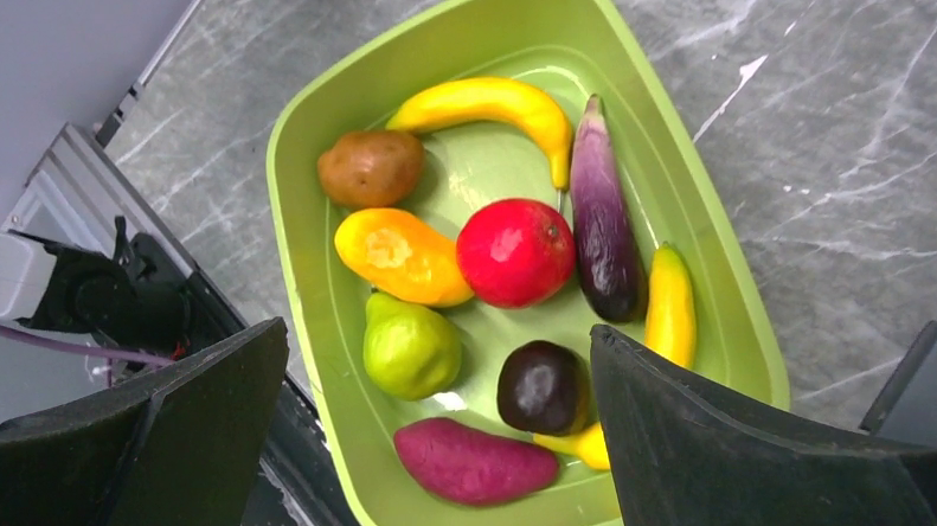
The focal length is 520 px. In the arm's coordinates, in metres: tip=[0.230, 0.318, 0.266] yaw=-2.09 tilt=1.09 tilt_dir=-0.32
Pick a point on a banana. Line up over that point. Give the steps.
Banana: at (669, 322)
Spot straight below the gripper: (557, 350)
Offset right in the picture ~ 0.070 m
Offset up in the picture ~ 0.016 m
Picture right, in the arm's axes = (cos(yaw), sin(yaw)) = (cos(-2.09), sin(-2.09)) = (-0.496, -0.868)
Picture up, in the arm's axes = (-sin(yaw), cos(yaw)) = (0.868, -0.496)
Move = offset right * picture right + offset up * picture up = 0.070 * (-0.496, -0.868) + 0.016 * (0.868, -0.496) = (-0.021, -0.069) m
New position = tip + move = (0.230, 0.318) + (-0.021, -0.069) = (0.209, 0.249) m
Distance to move = sqrt((-0.021)**2 + (-0.069)**2) = 0.072 m
Already lined up (within 0.02 m)? 0.072 >= 0.02, so no
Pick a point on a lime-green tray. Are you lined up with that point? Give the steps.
Lime-green tray: at (540, 33)
Spot straight below the gripper: (557, 350)
Offset right in the picture ~ -0.005 m
Offset up in the picture ~ 0.239 m
Picture right, in the arm's axes = (cos(yaw), sin(yaw)) = (cos(-2.09), sin(-2.09)) = (-0.496, -0.868)
Picture up, in the arm's axes = (-sin(yaw), cos(yaw)) = (0.868, -0.496)
Move = offset right * picture right + offset up * picture up = -0.005 * (-0.496, -0.868) + 0.239 * (0.868, -0.496) = (0.210, -0.114) m
New position = tip + move = (0.230, 0.318) + (0.210, -0.114) = (0.440, 0.204) m
Distance to move = sqrt(0.210**2 + (-0.114)**2) = 0.239 m
Lined up (within 0.02 m)? 0.239 >= 0.02, so no
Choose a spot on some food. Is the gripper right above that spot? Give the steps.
Food: at (481, 468)
Spot straight below the gripper: (557, 350)
Offset right in the picture ~ -0.054 m
Offset up in the picture ~ -0.078 m
Picture right, in the arm's axes = (cos(yaw), sin(yaw)) = (cos(-2.09), sin(-2.09)) = (-0.496, -0.868)
Picture up, in the arm's axes = (-sin(yaw), cos(yaw)) = (0.868, -0.496)
Move = offset right * picture right + offset up * picture up = -0.054 * (-0.496, -0.868) + (-0.078) * (0.868, -0.496) = (-0.041, 0.086) m
New position = tip + move = (0.230, 0.318) + (-0.041, 0.086) = (0.189, 0.404) m
Distance to move = sqrt((-0.041)**2 + 0.086**2) = 0.095 m
Lined up (within 0.02 m)? 0.095 >= 0.02, so no
